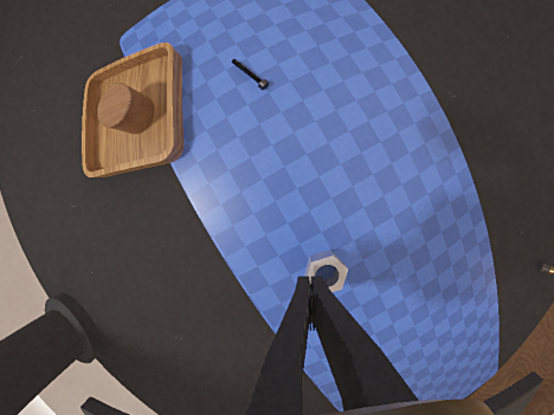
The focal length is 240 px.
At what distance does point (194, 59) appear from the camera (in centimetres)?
15.1

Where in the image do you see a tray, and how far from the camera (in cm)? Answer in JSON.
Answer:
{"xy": [154, 137], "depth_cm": 15.6}

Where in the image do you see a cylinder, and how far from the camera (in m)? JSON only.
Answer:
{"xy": [126, 109], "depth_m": 0.122}

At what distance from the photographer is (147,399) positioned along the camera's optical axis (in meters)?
0.194

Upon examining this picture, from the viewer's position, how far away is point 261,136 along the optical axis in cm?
15.5

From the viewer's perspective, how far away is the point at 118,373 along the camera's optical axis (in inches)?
7.56

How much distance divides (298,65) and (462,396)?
42.6 cm

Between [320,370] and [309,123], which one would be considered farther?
[320,370]

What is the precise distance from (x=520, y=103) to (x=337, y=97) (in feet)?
0.699

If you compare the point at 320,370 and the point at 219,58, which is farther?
the point at 320,370

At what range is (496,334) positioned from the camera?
0.531 ft

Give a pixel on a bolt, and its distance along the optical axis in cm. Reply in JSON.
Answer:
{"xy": [251, 75], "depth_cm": 14.5}

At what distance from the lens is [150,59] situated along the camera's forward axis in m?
0.147

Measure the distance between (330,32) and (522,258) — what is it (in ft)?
0.956

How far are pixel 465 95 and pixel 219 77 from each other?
20.3cm

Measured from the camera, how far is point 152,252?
0.169m

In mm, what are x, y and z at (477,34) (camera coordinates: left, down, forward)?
(-201, -175, 131)

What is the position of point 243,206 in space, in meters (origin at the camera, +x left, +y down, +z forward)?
(0.023, -0.001, 0.161)

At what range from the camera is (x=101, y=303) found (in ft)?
0.591

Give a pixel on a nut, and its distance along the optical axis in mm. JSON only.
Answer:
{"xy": [328, 259], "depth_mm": 148}
